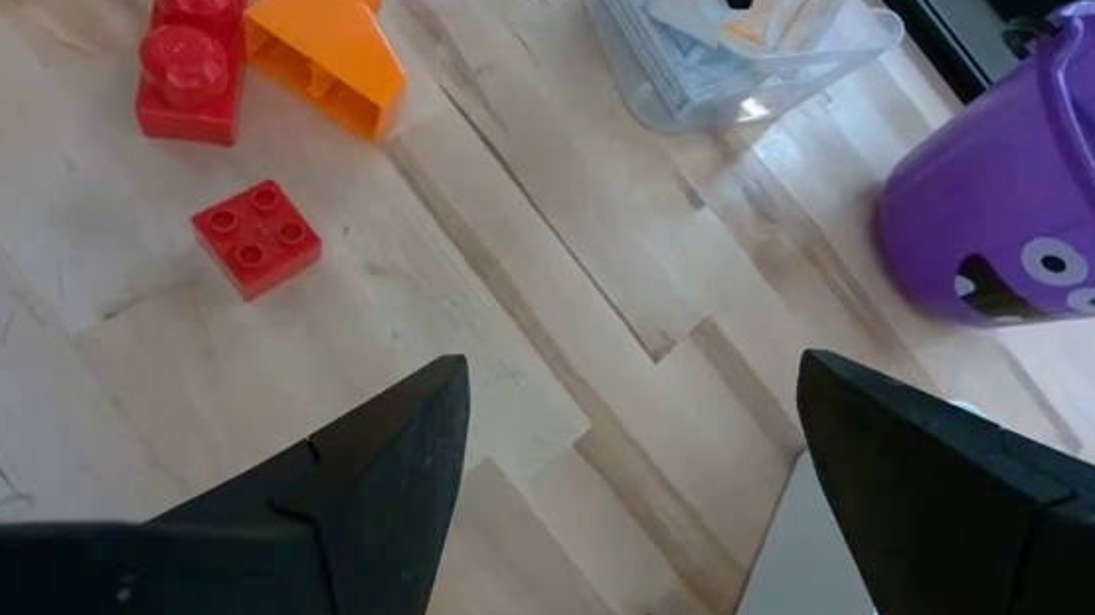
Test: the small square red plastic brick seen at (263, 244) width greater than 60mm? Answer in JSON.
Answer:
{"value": false}
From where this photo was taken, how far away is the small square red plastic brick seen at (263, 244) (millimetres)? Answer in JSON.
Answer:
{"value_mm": 231}
